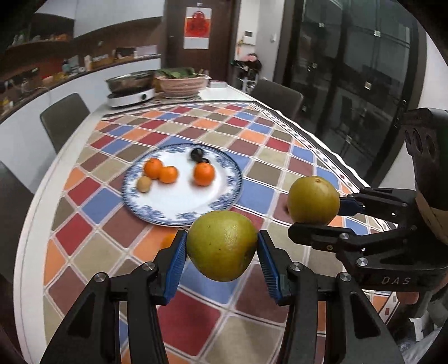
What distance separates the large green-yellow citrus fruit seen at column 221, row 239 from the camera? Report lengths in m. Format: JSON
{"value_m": 0.098}
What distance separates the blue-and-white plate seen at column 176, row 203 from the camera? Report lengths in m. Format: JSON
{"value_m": 0.269}
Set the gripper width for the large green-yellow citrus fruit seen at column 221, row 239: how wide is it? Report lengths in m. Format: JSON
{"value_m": 0.046}
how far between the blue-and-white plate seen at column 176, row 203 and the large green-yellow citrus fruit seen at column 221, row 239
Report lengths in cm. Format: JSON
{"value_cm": 18.6}
